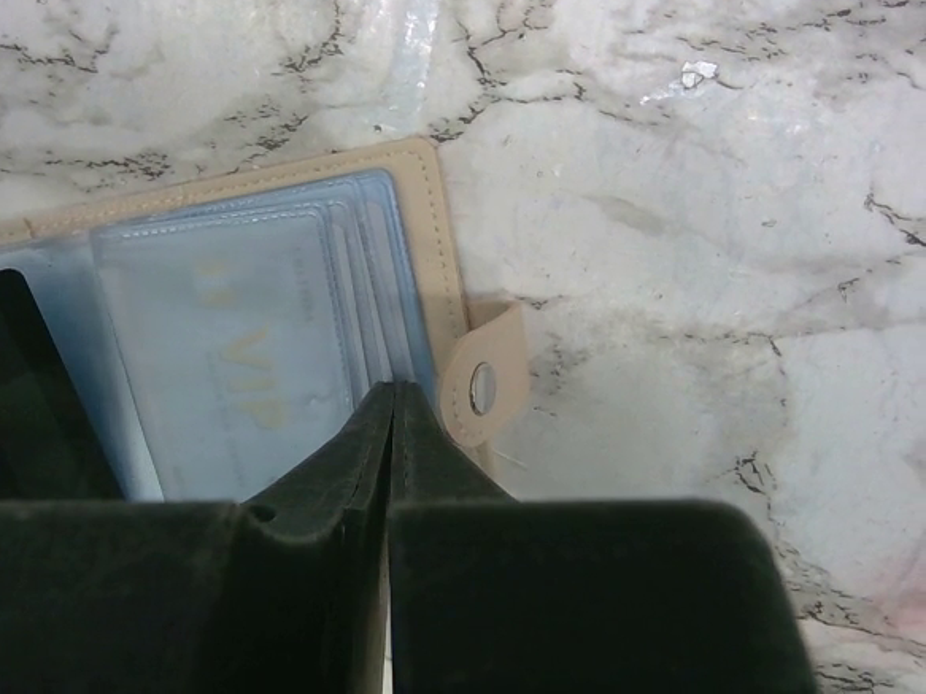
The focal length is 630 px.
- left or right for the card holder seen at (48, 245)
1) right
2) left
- 2
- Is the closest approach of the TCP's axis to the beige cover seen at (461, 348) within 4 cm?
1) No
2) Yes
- 2
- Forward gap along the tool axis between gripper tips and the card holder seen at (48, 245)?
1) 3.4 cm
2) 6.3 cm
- 1
